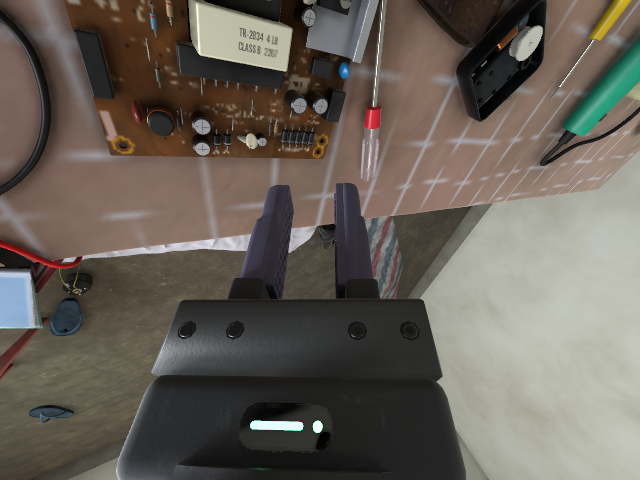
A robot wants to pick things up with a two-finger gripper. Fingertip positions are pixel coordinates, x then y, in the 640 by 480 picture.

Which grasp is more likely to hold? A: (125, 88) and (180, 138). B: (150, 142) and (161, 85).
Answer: B

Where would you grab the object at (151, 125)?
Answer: [[150, 147], [155, 77]]

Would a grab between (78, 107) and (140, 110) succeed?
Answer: No

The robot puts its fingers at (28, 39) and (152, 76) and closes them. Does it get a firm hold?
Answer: Yes

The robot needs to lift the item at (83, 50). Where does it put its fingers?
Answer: [[43, 54], [143, 69]]

